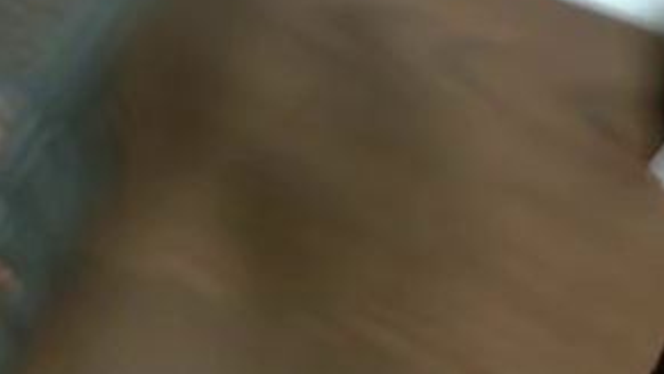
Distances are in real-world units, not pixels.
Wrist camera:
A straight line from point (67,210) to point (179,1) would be 0.235 m long.
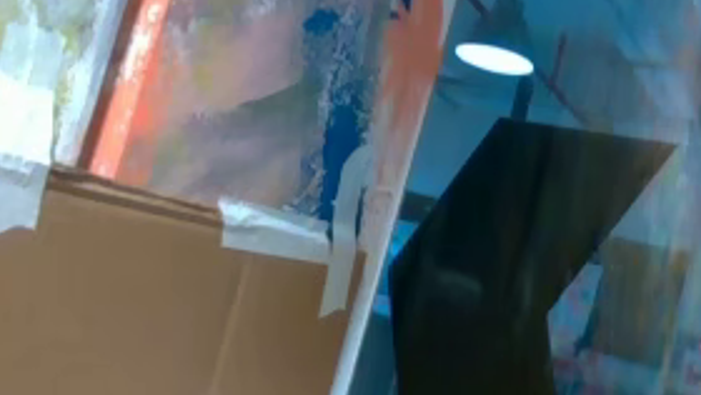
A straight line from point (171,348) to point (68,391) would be 0.109 m long.
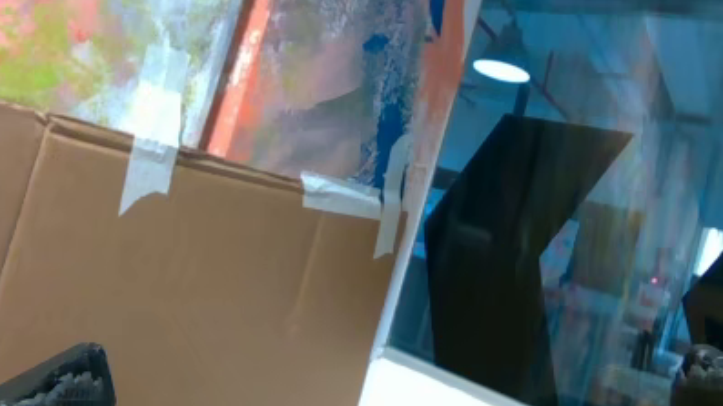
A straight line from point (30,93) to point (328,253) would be 0.440 m long.
